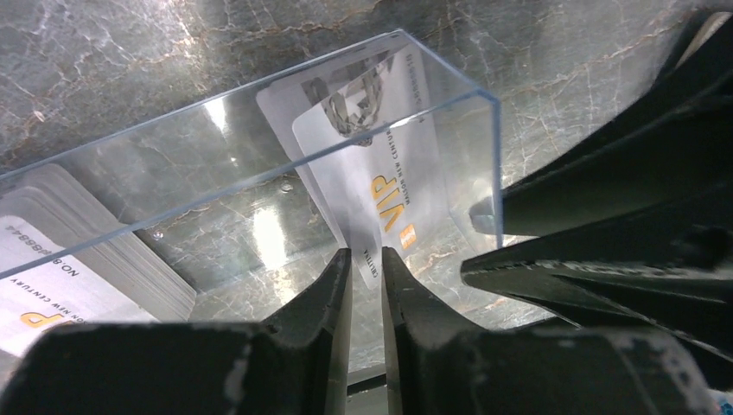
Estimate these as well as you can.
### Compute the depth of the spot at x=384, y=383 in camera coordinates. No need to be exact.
31 cm

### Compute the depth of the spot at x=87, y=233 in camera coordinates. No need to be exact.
14 cm

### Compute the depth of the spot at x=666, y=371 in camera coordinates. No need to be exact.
3 cm

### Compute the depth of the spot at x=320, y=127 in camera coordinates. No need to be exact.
11 cm

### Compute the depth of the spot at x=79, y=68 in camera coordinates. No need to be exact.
12 cm

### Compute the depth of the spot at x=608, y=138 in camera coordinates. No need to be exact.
10 cm

